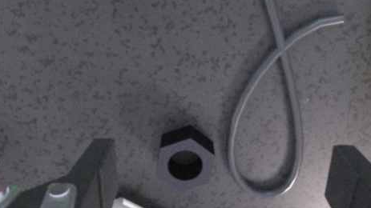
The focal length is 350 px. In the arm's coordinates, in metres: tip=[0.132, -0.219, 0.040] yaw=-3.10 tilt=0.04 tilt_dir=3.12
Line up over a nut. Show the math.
Nut: at (187, 171)
Going straight down, the gripper lands at: (203, 58)
Error right in the picture ~ -0.010 m
Error up in the picture ~ -0.084 m
Picture right, in the arm's axes = (cos(yaw), sin(yaw)) = (cos(-3.10), sin(-3.10)) = (-0.999, -0.042)
Picture up, in the arm's axes = (-sin(yaw), cos(yaw)) = (0.042, -0.999)
Move = error right * picture right + error up * picture up = -0.010 * (-0.999, -0.042) + (-0.084) * (0.042, -0.999) = (0.006, 0.084) m
Goal = tip + move = (0.132, -0.219) + (0.006, 0.084) = (0.138, -0.135) m
Distance to move = sqrt(0.006**2 + 0.084**2) = 0.084 m
Already lined up (within 0.02 m)? 0.084 >= 0.02, so no
